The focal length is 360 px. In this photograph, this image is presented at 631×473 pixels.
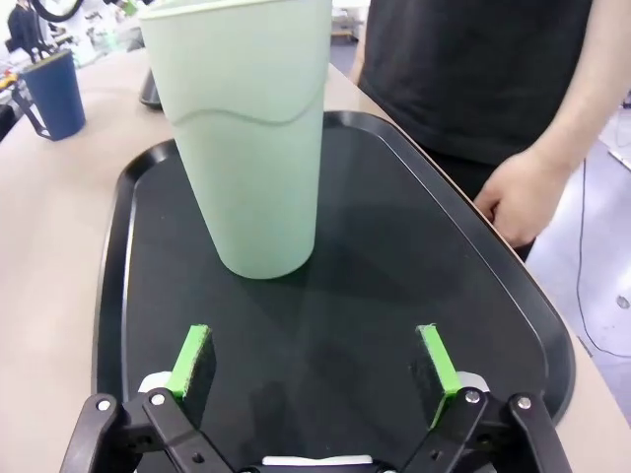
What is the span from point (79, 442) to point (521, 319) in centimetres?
22.9

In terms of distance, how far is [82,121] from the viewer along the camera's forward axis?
412 mm

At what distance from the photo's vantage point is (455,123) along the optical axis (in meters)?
0.35

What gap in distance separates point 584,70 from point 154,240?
1.317 ft

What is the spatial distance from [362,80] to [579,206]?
5.929ft

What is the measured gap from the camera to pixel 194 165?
0.16 m

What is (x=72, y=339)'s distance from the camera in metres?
0.20

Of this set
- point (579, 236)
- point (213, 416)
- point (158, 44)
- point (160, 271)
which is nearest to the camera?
point (158, 44)

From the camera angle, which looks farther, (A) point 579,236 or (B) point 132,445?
(A) point 579,236

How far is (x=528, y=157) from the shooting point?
0.28m

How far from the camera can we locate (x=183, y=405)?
9.3cm

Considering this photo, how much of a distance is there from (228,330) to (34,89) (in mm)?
424

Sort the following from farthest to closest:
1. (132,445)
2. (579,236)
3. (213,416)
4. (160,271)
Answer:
(579,236), (160,271), (213,416), (132,445)

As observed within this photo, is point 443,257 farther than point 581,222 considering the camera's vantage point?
No

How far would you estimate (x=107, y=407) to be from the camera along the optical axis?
0.08 meters

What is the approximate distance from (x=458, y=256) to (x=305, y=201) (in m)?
0.12

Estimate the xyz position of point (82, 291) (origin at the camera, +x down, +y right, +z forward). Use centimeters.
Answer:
(3.5, -17.5, 22.4)

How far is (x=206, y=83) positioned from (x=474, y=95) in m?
0.30

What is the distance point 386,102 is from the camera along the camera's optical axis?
41.6cm

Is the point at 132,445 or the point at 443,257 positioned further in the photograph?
the point at 443,257

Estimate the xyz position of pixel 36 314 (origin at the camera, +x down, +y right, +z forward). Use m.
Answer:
(0.053, -0.213, 0.208)

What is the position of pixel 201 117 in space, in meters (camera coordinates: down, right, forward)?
(-0.052, -0.047, 0.135)

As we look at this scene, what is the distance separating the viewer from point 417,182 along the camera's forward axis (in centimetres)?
29.2
